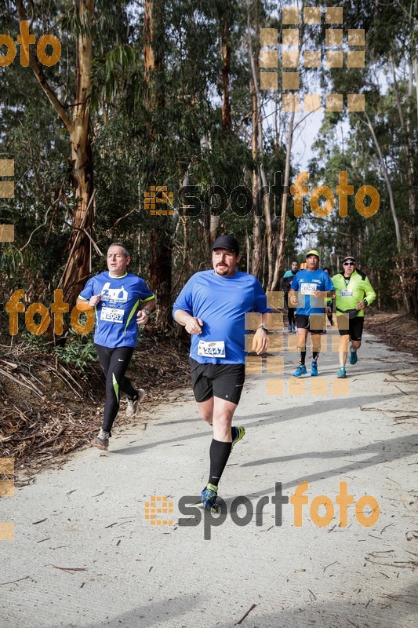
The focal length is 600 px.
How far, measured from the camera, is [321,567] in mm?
3453

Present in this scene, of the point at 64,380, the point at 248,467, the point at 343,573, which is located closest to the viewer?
the point at 343,573

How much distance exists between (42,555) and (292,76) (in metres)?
25.2

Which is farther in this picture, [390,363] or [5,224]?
[390,363]

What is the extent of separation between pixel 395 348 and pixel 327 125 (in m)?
31.9

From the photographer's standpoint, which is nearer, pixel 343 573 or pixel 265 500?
pixel 343 573

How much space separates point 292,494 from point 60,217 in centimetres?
632

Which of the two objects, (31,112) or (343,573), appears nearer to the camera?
(343,573)

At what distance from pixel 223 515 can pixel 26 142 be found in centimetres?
904

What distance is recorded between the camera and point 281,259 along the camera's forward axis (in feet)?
94.4

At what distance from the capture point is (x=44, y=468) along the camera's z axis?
5.37 metres

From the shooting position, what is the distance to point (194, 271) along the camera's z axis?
1355 centimetres

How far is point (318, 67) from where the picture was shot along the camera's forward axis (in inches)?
960

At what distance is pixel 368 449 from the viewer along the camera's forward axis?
5.89 m

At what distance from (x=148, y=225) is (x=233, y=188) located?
217 cm

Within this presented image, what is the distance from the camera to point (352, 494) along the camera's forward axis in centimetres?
462

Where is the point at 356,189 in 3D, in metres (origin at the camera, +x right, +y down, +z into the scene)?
(9.76, -8.23, 39.94)

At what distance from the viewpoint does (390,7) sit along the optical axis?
17.3 metres

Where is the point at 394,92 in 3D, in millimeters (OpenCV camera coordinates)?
(10067, -12051, 32812)

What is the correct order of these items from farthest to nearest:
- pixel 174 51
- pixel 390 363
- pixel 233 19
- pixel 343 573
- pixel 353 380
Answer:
pixel 233 19, pixel 174 51, pixel 390 363, pixel 353 380, pixel 343 573

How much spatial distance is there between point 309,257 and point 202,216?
4014mm

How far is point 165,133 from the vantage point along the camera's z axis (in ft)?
38.4

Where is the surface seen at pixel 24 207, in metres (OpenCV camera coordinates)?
(-2.79, -1.61, 9.14)
